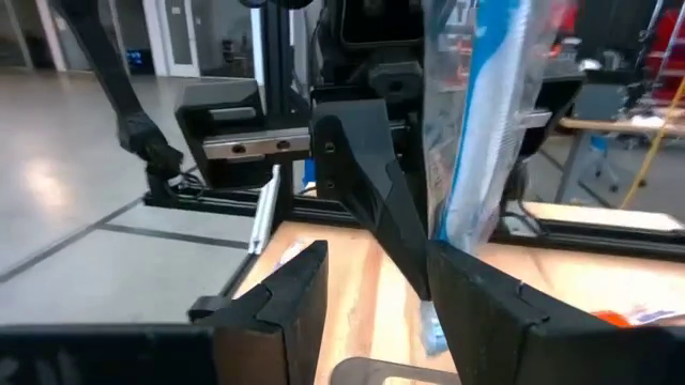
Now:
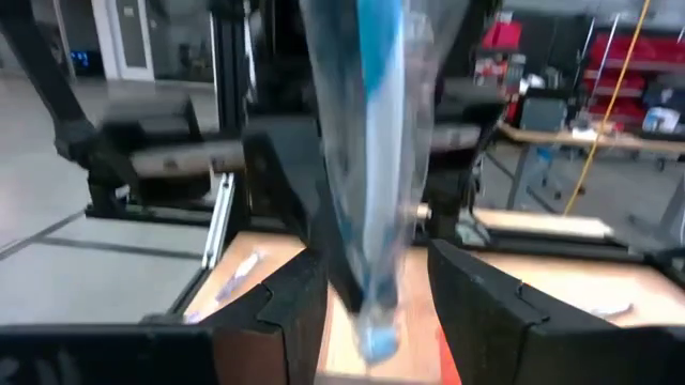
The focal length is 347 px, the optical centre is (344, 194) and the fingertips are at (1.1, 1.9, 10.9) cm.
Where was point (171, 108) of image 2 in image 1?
[240, 94]
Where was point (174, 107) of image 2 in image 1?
[243, 92]
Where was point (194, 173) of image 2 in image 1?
[260, 158]
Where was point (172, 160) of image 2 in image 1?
[241, 146]
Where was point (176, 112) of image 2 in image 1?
[244, 98]
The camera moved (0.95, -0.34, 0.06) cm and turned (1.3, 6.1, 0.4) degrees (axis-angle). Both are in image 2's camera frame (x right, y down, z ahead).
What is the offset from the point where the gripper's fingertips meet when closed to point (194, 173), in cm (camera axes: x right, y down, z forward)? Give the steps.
Match in image 1: (260, 158)
Lens distortion: small, but the shift is too small to rely on once the turn is undone
Estimated depth ~ 16.4 cm
Right of the camera = (x - centre x) * depth / focal length = (194 - 344) * 16.4 / 347 = -7.1 cm
Down from the camera = (y - centre y) * depth / focal length = (173 - 194) * 16.4 / 347 = -1.0 cm
From the fingertips = (right, down, depth) - fingertips = (-7.1, -1.0, 16.4) - (1.1, 1.9, 10.9) = (-8.2, -2.9, 5.5) cm
Between the fingers? no
